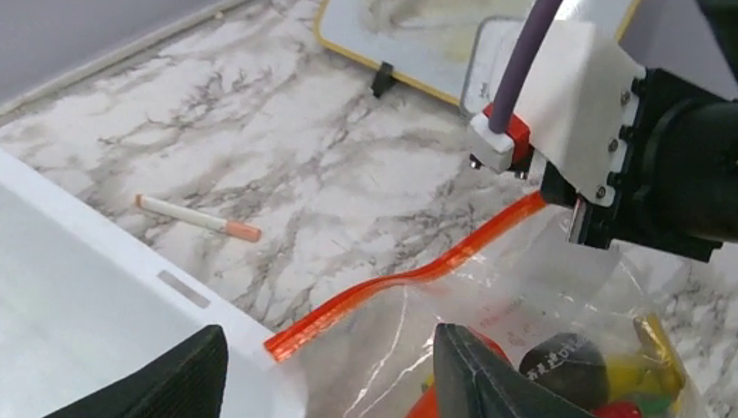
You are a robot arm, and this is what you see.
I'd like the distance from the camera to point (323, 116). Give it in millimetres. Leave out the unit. 651
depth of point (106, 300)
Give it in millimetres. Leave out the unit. 429
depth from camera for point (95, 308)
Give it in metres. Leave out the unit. 0.462
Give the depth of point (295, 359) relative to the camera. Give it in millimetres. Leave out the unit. 337
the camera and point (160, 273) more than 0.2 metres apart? Yes
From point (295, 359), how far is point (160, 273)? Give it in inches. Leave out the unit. 4.0
